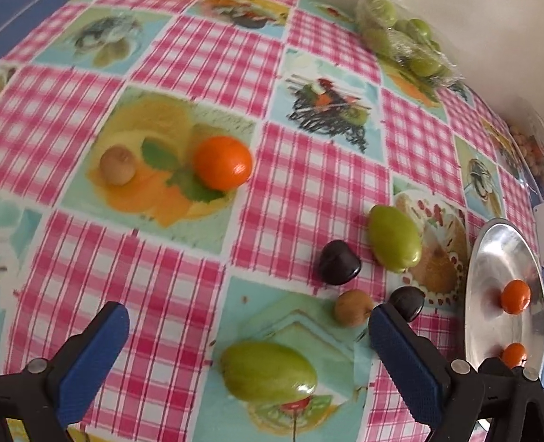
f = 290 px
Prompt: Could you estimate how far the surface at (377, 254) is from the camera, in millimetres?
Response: In camera coordinates, the surface at (377, 254) has a depth of 198 millimeters.

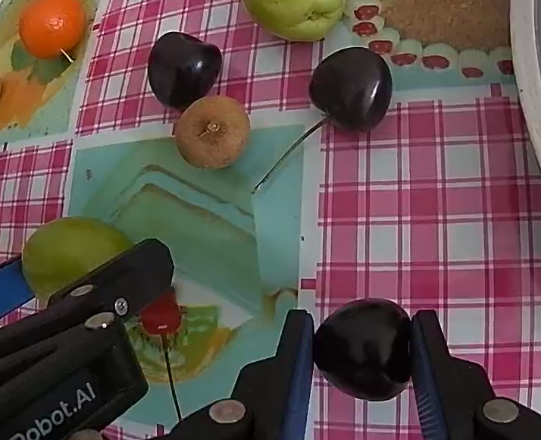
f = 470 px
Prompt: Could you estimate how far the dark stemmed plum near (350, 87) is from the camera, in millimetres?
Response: In camera coordinates, the dark stemmed plum near (350, 87) has a depth of 137 millimeters.

